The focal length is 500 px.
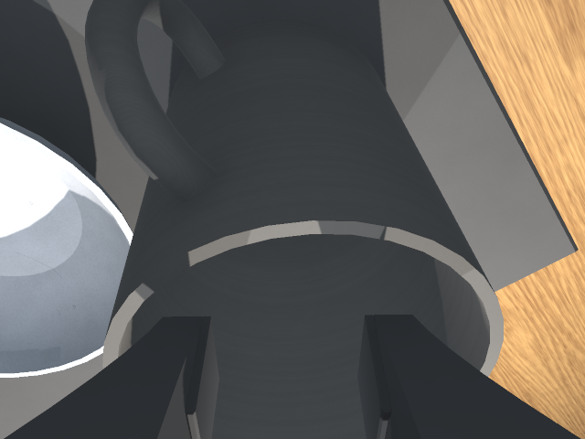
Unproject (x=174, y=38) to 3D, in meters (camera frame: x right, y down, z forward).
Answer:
(-0.035, -0.053, 0.145)

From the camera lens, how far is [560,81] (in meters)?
1.208

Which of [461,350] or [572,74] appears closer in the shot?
[461,350]

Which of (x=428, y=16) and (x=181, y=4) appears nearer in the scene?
(x=181, y=4)

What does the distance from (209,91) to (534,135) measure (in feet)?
4.413

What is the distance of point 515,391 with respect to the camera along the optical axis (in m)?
2.077

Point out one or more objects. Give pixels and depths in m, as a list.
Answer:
- mug [272,176]: 0.097 m

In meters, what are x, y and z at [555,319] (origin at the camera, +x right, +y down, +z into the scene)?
(0.950, 0.362, 1.792)

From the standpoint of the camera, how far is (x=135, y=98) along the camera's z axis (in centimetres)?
8.9

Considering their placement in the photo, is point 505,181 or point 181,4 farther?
point 505,181

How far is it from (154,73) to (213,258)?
0.072m

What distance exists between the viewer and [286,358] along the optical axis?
0.165 metres

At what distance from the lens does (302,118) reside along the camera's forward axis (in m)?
0.115

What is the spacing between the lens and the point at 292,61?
14.3 cm

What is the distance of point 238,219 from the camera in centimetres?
8.8

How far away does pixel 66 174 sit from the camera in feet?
0.641

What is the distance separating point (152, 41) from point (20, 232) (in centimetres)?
10.7

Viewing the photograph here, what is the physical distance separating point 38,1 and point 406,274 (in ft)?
0.496
